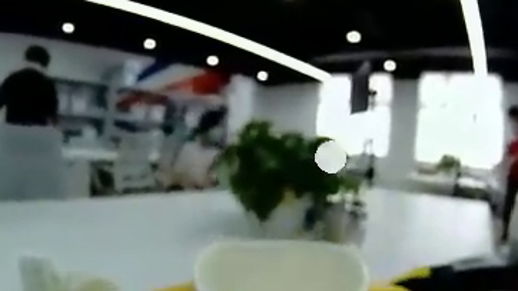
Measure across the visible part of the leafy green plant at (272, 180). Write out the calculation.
Physical size: about 28.0 cm
Endpoints: (242, 205), (326, 138)
Size in pixels = sqrt((326 - 242)^2 + (205 - 138)^2) = 107 px
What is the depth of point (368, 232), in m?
0.884
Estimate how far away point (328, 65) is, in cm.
609.0
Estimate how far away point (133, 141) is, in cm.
274.1
